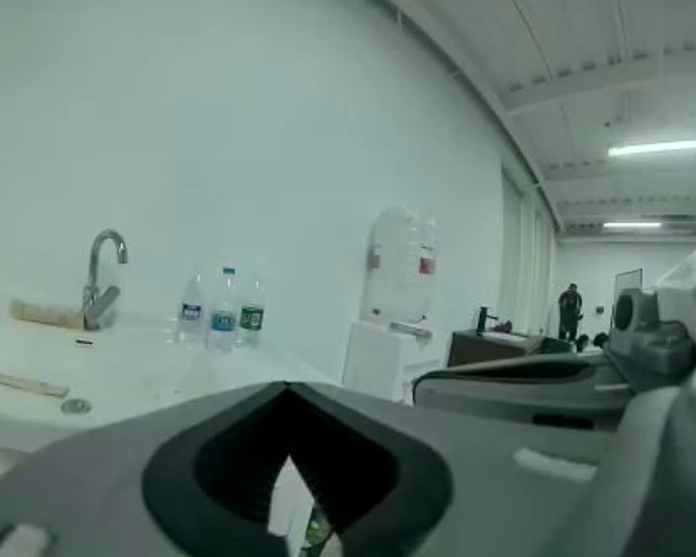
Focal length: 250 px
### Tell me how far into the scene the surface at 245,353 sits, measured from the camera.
Approximately 642 mm

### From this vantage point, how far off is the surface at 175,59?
Approximately 495 mm

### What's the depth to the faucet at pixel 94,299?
Approximately 424 mm

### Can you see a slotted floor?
No

